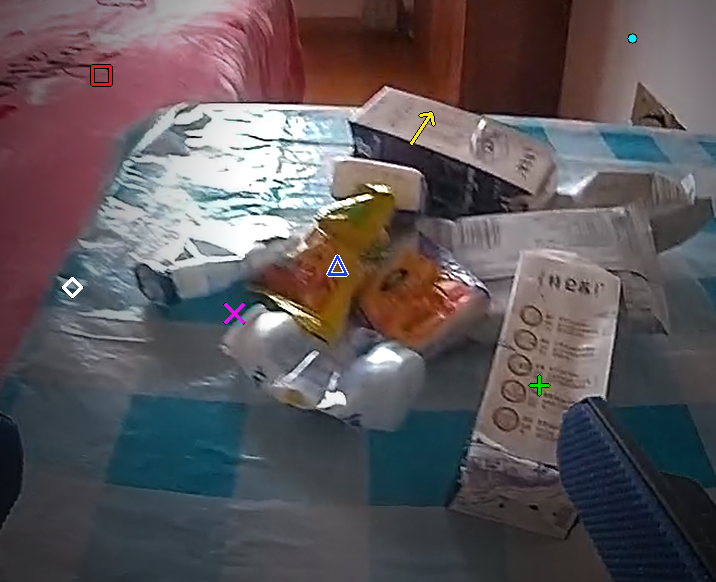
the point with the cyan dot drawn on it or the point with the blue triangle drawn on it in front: point with the blue triangle drawn on it
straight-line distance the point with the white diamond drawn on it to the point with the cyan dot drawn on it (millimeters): 1359
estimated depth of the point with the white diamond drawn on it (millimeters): 363
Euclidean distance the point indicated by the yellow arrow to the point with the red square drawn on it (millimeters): 678
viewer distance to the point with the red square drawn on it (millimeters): 914
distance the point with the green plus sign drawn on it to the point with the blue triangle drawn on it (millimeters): 120
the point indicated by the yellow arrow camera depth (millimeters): 436
